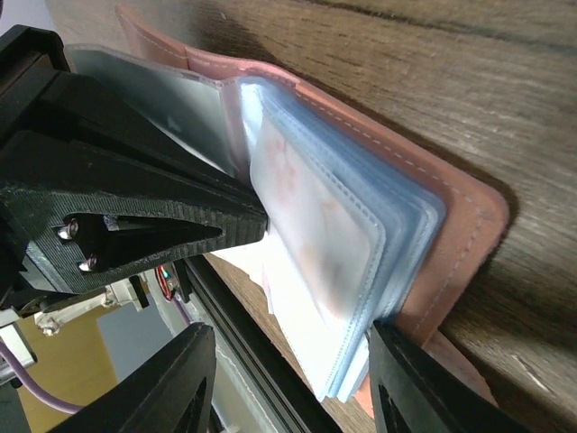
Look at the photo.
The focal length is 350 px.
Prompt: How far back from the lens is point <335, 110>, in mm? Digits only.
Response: 82

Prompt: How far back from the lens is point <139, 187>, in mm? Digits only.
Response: 104

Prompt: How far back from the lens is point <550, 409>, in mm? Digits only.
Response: 69

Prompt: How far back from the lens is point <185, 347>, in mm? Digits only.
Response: 77

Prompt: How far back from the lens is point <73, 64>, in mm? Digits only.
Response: 133

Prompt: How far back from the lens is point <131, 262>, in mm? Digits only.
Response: 131

